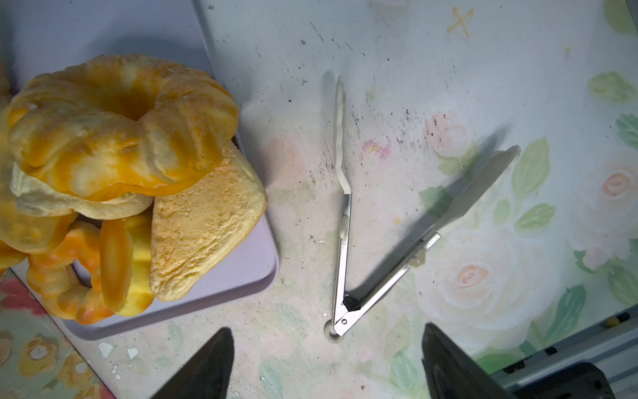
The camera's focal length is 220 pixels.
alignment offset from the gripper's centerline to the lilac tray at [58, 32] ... Left: 9.9 in; up: 5.2 in.
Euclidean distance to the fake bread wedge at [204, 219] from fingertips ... 5.5 in.
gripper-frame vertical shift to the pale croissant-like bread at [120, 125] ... Up: 2.7 in.
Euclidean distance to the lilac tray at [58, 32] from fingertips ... 13.8 in.
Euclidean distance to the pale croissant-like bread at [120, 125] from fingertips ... 6.4 in.
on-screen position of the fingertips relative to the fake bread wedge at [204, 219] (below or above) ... Below.
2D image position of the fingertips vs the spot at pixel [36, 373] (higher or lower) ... Higher.
